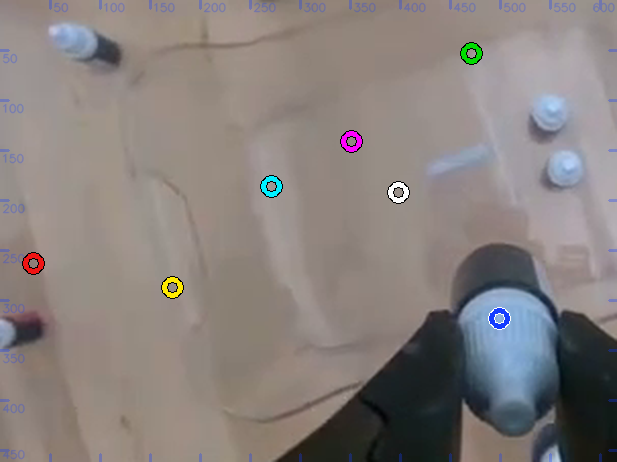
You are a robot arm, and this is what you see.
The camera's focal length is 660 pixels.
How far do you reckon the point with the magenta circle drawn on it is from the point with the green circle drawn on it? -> 8.5 cm
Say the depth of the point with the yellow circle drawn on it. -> 41.9 cm
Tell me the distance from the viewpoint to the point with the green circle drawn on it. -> 37.1 cm
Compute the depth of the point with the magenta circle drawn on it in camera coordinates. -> 39.0 cm
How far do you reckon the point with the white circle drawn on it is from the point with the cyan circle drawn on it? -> 7.5 cm
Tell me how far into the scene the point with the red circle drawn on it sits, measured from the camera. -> 44.5 cm
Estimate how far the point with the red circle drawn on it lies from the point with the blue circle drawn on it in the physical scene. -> 39.9 cm
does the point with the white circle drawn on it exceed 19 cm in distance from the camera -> yes
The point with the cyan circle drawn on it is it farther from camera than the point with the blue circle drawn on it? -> yes
